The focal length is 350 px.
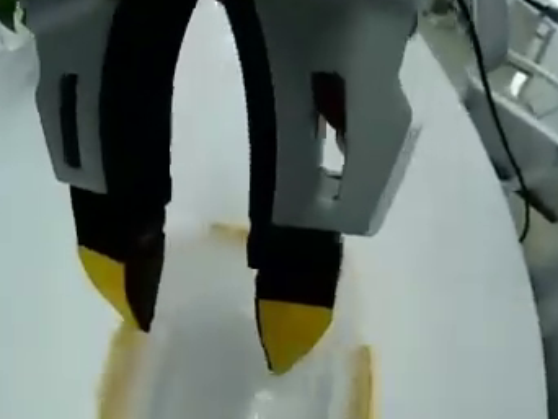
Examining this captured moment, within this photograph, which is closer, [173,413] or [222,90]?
[173,413]

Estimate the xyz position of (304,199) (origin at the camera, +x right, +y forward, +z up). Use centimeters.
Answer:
(0.5, 7.3, 0.2)

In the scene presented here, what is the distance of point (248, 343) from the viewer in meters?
0.21

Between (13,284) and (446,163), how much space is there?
0.44 metres

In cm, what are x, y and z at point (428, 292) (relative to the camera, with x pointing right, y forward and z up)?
(12.0, 25.2, -6.2)

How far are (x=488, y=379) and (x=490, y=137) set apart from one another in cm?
70.0

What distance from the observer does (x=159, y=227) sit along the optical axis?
116 mm

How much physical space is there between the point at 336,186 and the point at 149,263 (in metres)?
0.07

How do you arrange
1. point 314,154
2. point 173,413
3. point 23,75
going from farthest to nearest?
point 23,75
point 173,413
point 314,154

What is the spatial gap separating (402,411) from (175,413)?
151 mm

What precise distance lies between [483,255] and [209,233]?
24.7 cm

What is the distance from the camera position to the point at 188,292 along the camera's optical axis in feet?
0.76

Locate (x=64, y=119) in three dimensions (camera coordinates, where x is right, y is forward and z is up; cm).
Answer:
(-5.8, 8.0, 2.7)

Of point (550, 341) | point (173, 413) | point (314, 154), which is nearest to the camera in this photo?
point (314, 154)

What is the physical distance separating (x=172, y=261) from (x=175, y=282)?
0.02 m

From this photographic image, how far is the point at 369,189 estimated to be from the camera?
0.226ft

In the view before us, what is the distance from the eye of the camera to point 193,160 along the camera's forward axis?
0.31m

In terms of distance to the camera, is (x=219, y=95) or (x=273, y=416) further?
(x=219, y=95)

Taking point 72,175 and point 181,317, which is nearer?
point 72,175

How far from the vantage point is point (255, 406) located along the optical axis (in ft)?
0.62

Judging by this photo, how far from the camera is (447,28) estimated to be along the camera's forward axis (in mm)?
2756

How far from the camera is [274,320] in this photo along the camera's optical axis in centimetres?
9.2

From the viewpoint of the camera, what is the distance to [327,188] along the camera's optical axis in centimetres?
7.2
